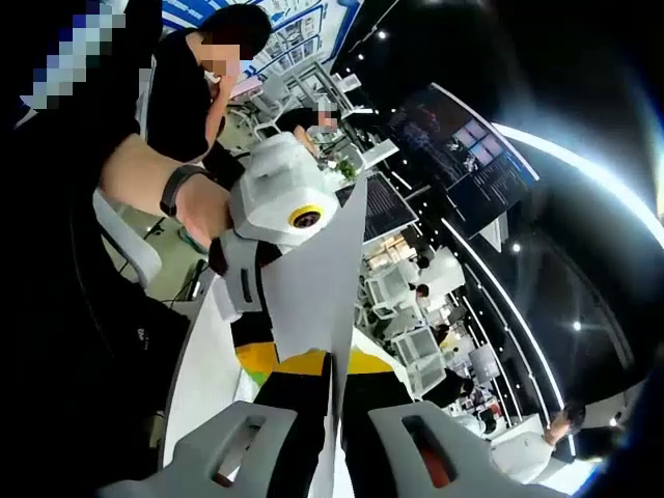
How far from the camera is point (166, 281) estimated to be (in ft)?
2.762

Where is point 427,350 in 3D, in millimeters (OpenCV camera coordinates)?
(1158, 1198, 2282)

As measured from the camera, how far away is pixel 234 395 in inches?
9.53

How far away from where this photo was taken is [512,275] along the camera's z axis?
2.950 meters

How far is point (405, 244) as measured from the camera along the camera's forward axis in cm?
509.1

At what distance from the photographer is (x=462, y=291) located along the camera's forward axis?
5.292 meters

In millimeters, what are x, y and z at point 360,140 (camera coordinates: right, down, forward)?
(678, -2706, 4806)

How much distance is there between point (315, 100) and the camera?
355.0 cm

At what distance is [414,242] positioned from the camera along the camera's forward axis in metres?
4.993

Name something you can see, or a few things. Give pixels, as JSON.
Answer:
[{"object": "sheet", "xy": [316, 280]}]

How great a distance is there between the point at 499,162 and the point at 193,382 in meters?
0.907

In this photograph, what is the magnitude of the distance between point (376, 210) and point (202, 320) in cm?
63.7

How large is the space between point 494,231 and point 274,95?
4185 mm

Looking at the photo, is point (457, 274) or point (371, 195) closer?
point (371, 195)

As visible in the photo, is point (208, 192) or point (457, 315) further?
point (457, 315)

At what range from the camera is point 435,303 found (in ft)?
17.212

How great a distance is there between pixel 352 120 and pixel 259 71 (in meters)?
3.006

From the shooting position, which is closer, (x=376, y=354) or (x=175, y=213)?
(x=175, y=213)
